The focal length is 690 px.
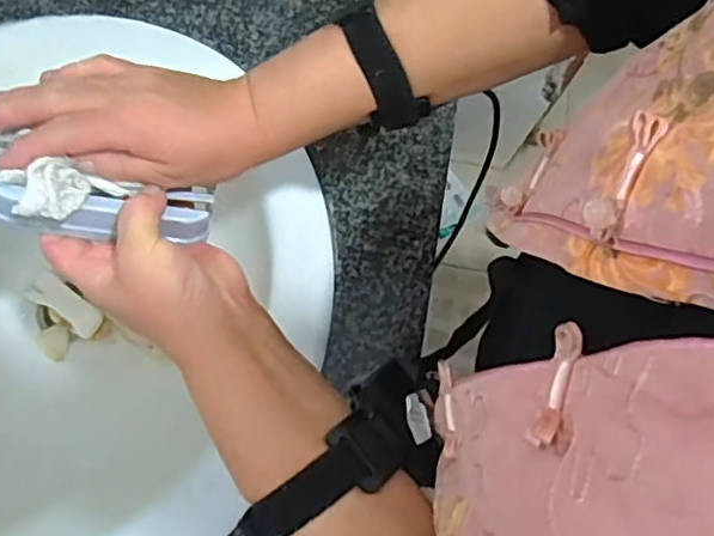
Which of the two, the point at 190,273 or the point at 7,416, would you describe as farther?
the point at 7,416

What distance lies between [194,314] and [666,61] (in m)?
0.243

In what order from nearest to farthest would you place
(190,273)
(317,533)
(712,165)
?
(712,165)
(317,533)
(190,273)

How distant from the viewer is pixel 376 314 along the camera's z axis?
559mm

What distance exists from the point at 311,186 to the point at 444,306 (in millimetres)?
830

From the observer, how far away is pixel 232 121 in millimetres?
377

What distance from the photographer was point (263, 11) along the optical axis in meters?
0.627

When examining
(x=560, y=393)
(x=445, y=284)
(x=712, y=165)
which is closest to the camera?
(x=712, y=165)

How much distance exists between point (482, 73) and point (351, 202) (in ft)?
0.748

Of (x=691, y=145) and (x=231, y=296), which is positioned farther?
(x=231, y=296)

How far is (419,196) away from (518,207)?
255 millimetres

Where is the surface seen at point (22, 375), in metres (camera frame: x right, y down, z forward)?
(-0.299, 0.094, 0.609)

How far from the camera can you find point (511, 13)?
346 millimetres

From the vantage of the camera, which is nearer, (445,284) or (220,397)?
(220,397)

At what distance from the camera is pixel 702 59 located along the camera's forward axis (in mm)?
233

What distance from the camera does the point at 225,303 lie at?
36.5 centimetres

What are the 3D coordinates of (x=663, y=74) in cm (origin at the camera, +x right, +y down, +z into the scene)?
(11.2, -7.1, 25.5)

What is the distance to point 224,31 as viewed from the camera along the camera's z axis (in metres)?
0.619

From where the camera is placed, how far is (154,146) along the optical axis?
1.215ft

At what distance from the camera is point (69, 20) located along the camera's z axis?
59.5 cm

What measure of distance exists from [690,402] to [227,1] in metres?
0.561

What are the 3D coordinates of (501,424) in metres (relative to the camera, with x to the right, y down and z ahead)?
(0.054, 0.058, 0.273)

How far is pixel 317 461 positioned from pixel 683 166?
0.213 m
